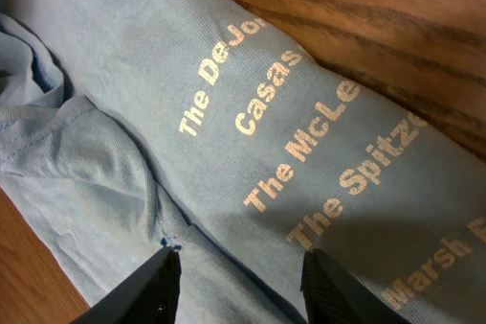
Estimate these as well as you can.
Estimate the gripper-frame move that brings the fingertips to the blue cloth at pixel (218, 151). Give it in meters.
Move 0.008 m to the left, 0.022 m up and 0.034 m forward.
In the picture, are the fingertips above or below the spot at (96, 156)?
The fingertips appear below the spot at (96, 156) in the picture.
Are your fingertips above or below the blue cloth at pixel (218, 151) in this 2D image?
The fingertips appear below the blue cloth at pixel (218, 151) in the 2D image.
